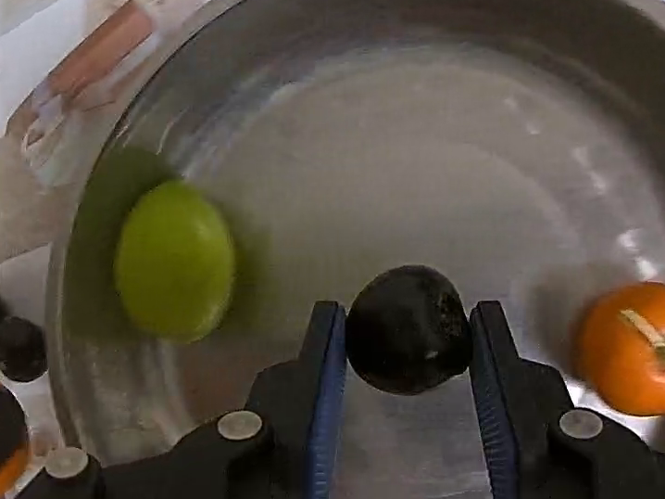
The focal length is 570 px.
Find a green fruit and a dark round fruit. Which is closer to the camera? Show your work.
Green fruit: at (172, 260), depth ≈ 16.1 cm
Dark round fruit: at (408, 342), depth ≈ 10.9 cm
Compare the depths: 10.9 < 16.1
Answer: dark round fruit
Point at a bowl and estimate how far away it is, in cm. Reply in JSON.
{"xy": [651, 154], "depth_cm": 16.6}
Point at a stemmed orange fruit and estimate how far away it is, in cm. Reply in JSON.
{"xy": [644, 348], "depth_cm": 12.8}
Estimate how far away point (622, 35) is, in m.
0.159
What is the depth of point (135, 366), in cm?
17.6
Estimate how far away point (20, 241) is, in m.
0.212
